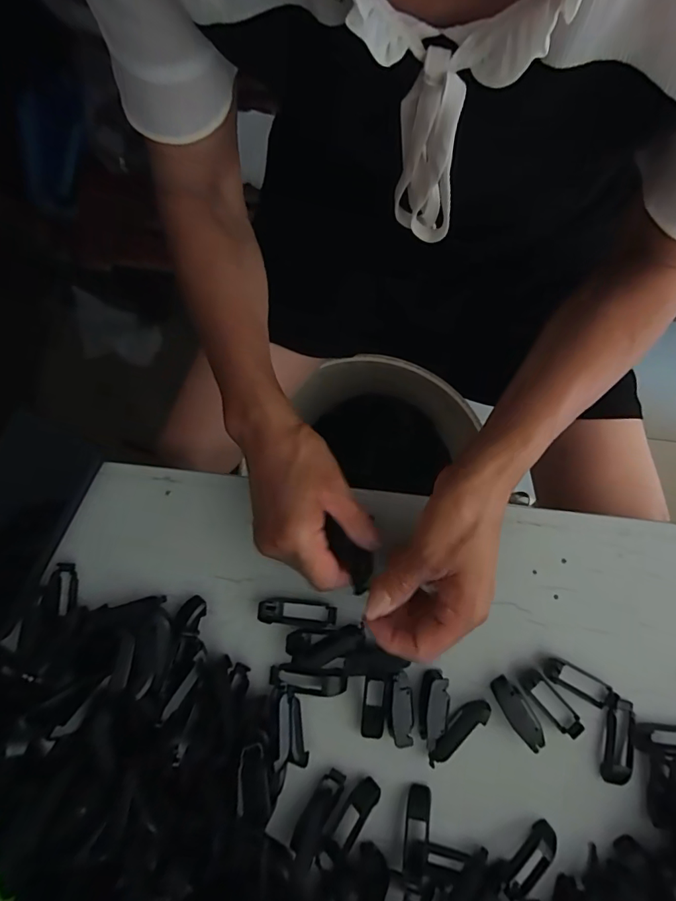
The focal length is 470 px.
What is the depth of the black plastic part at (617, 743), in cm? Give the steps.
Endpoints: (618, 694), (612, 784)
Physical size ≈ 6.2 cm
Apparent size = √((618 − 612)² + (784 − 694)²) = 90 px
Depth = focal length × physical size / apparent size = 470 × 6.2 / 90 = 32.4 cm
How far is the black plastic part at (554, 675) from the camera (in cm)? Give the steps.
Endpoints: (541, 662), (609, 701)
Physical size ≈ 5.5 cm
Apparent size = √((609 − 541)² + (701 − 662)²) = 78 px
Depth = focal length × physical size / apparent size = 470 × 5.5 / 78 = 33.1 cm
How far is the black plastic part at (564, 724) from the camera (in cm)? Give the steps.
Endpoints: (523, 671), (580, 735)
Physical size ≈ 6.0 cm
Apparent size = √((580 − 523)² + (735 − 671)²) = 86 px
Depth = focal length × physical size / apparent size = 470 × 6.0 / 86 = 32.8 cm
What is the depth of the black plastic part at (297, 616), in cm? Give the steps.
Endpoints: (257, 608), (336, 618)
Physical size ≈ 5.8 cm
Apparent size = √((336 − 257)² + (618 − 608)²) = 80 px
Depth = focal length × physical size / apparent size = 470 × 5.8 / 80 = 34.1 cm
